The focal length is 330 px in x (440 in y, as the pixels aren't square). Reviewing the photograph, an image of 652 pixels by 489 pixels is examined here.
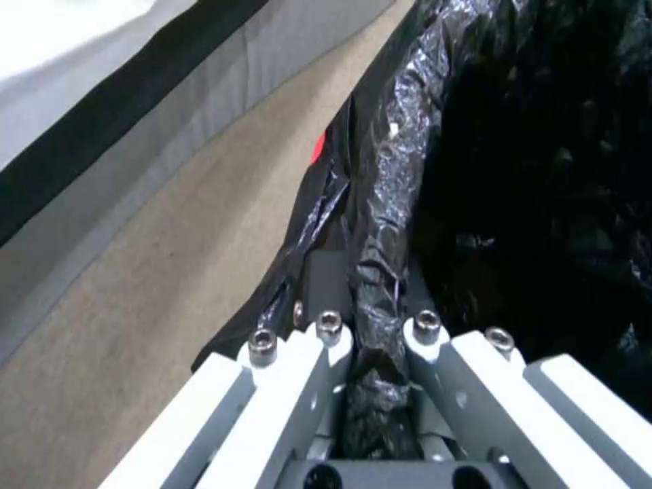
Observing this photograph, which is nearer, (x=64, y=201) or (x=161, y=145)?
(x=64, y=201)

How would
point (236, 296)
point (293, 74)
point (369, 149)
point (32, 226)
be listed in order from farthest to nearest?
point (293, 74), point (236, 296), point (32, 226), point (369, 149)

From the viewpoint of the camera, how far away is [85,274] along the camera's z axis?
454 millimetres

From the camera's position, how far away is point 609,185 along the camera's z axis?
19.5 centimetres

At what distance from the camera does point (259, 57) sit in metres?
0.62

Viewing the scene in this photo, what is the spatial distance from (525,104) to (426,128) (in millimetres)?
103

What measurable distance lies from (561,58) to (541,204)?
0.238 ft

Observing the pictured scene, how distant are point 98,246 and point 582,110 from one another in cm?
53.5

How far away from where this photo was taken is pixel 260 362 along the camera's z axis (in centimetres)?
8.4

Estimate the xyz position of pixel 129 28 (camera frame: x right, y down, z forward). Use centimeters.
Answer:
(-16.7, -13.8, 27.9)

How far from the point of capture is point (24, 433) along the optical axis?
36.4 centimetres

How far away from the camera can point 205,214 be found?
54.2cm

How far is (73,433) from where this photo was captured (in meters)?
0.37

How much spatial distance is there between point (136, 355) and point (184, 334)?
60mm

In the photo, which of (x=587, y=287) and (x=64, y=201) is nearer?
(x=587, y=287)

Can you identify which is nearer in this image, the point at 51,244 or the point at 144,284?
the point at 51,244

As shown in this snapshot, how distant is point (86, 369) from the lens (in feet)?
1.33

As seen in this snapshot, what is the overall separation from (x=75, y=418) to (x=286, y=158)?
17.18 inches

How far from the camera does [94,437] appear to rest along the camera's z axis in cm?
37.7

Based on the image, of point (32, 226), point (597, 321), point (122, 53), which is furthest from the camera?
point (32, 226)

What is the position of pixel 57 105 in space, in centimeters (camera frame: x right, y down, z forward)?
(-20.4, -7.9, 24.9)

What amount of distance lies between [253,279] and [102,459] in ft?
0.80

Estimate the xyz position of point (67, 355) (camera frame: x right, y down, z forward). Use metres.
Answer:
(-0.320, 0.104, 0.406)
